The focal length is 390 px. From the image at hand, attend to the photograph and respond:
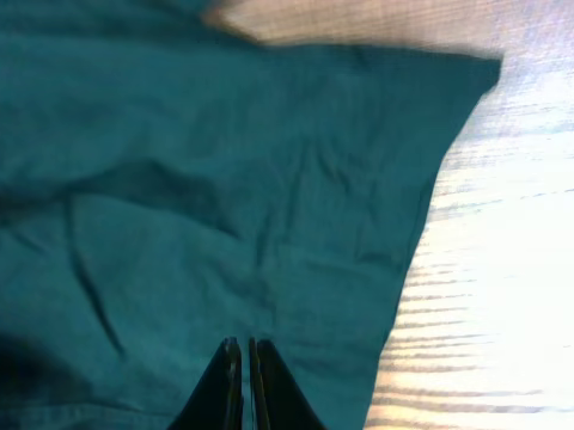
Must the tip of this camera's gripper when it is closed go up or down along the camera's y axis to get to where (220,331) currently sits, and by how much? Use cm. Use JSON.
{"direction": "down", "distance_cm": 3.3}

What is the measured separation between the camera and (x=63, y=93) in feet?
0.649

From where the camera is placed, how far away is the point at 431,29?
18.1cm

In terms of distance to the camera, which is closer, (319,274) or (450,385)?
(319,274)

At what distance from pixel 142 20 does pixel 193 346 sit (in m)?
0.180

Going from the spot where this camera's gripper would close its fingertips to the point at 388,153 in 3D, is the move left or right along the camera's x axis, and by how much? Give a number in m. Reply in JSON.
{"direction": "right", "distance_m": 0.058}

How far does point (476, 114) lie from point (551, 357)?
14.4cm

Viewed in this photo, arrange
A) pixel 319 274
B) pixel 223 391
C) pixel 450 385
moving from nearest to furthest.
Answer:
pixel 223 391 → pixel 319 274 → pixel 450 385

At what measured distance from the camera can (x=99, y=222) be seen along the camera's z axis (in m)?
0.212

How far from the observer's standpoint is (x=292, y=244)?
0.210 meters

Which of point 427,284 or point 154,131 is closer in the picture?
point 154,131

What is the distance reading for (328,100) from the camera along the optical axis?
0.192 meters

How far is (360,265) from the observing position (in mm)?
213

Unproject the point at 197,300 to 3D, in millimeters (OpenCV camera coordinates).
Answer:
(-52, 49, 221)

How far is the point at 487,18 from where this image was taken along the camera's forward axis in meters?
0.179

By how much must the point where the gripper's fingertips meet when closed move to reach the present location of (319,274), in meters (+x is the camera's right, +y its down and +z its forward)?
(0.026, -0.002, 0.120)

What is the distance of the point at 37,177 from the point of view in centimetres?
20.9

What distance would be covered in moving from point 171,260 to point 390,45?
15.8 centimetres

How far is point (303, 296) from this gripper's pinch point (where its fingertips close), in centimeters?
12.5

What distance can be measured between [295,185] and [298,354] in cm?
10.0

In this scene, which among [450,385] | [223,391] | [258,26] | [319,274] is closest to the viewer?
[223,391]

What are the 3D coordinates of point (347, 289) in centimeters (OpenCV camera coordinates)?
(3.3, 4.1, 21.7)

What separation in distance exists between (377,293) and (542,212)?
91 millimetres

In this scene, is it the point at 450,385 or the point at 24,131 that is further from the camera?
the point at 450,385

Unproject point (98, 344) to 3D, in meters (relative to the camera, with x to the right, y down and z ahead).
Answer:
(-0.117, 0.081, 0.232)

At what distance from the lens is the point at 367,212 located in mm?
205
